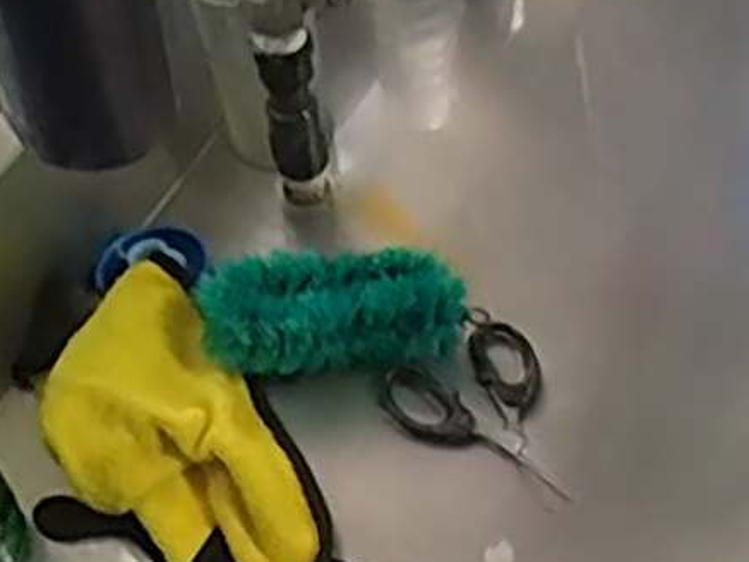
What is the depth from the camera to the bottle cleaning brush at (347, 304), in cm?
59.2
